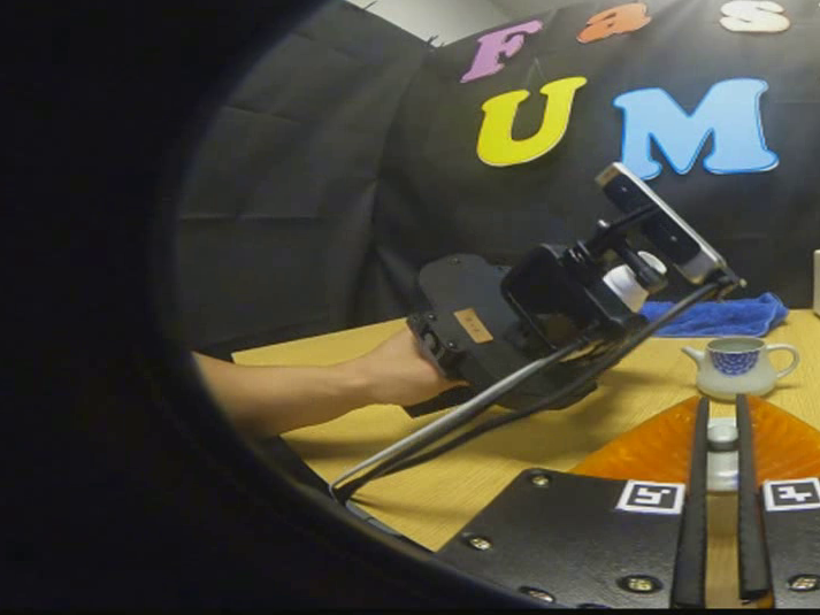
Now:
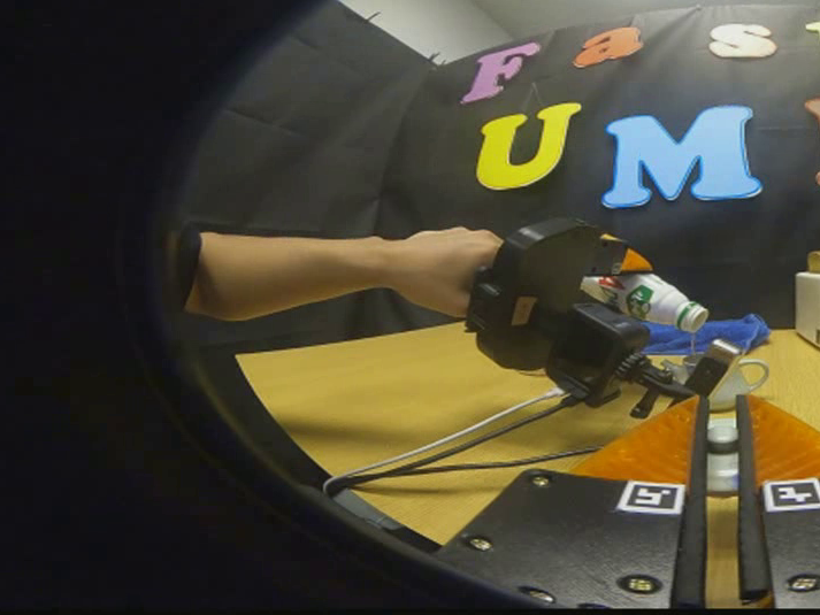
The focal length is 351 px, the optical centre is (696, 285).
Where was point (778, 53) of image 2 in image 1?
[791, 29]
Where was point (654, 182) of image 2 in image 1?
[665, 155]
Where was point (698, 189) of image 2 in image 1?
[711, 162]
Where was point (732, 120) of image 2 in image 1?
[746, 92]
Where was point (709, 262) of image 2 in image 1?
[722, 237]
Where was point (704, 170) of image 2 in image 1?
[717, 143]
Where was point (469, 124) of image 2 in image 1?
[469, 102]
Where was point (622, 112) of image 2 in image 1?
[630, 85]
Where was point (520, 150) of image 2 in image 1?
[522, 125]
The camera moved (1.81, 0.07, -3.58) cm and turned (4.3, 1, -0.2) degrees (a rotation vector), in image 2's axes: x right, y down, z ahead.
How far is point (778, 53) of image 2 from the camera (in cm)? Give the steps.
Match in image 1: (791, 29)
Lens distortion: too large to triangulate
Estimated depth ≈ 74.1 cm
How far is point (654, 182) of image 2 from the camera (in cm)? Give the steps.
Match in image 1: (665, 155)
Lens distortion: too large to triangulate
Estimated depth ≈ 78.1 cm
